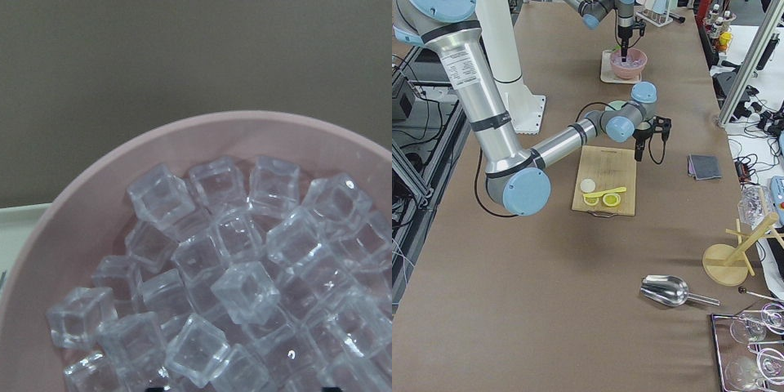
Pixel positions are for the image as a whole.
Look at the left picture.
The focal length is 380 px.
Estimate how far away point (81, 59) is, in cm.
25.4
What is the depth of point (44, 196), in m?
0.246
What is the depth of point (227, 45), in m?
0.256
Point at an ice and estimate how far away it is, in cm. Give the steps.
Position in the image: (244, 289)
Edge pixels: (229, 268), (266, 319)
Size in the image = √((266 - 229)² + (319 - 268)²) = 63 px
True size ≈ 3.0 cm
Distance from the camera = focal length · true size / size in the image = 380 · 3.0 / 63 = 18.1 cm
